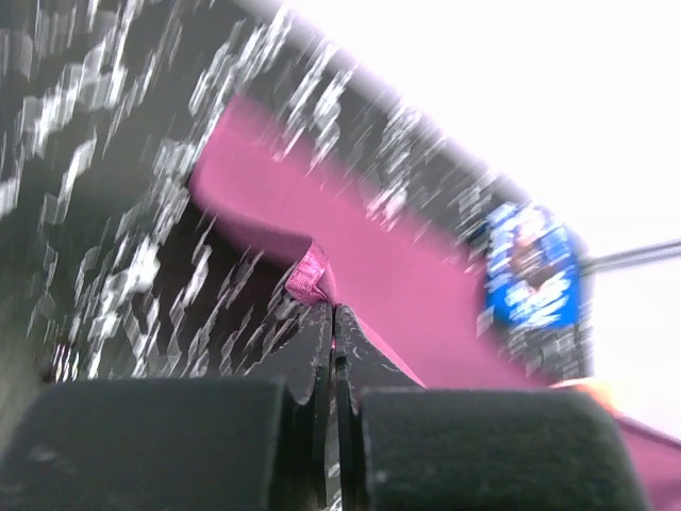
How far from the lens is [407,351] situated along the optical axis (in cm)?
58.0

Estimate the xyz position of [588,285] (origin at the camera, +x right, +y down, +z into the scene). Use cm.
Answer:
(58.5, 6.2, 97.5)

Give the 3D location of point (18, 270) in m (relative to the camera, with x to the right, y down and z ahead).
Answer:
(-0.276, 0.010, 0.350)

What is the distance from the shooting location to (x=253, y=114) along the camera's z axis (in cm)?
53.1

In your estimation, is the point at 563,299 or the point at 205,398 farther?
the point at 563,299

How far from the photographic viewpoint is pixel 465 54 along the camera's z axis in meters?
0.577

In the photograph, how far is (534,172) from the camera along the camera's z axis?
2.519 feet

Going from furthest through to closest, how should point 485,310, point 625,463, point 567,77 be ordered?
1. point 485,310
2. point 567,77
3. point 625,463

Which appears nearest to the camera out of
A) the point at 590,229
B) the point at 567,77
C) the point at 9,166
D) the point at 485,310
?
the point at 9,166

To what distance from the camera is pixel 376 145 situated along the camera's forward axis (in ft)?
2.134

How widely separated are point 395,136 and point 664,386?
69.5 cm

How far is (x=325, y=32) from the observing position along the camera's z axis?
591mm

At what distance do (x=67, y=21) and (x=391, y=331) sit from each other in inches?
20.28

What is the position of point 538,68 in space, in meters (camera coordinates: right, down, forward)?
(0.274, -0.266, 0.572)

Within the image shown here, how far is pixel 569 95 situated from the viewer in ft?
1.971

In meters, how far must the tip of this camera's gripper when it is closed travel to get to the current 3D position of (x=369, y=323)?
0.414

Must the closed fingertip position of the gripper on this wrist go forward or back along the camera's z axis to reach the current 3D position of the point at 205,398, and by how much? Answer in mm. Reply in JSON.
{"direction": "back", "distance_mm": 115}

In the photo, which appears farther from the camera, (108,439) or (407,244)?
(407,244)

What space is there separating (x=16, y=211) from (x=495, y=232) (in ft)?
2.150

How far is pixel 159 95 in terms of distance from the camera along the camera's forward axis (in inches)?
18.24

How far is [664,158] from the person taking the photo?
670mm

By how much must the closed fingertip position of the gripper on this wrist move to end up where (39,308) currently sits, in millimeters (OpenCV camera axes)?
(-258, 23, 204)

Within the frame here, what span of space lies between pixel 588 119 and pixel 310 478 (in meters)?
0.730

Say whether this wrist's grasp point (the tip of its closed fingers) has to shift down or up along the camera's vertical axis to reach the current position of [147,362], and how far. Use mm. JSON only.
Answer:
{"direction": "down", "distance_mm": 78}

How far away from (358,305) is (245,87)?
0.319 meters

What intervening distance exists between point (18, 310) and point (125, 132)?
0.201 m

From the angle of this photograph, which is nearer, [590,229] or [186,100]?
[186,100]
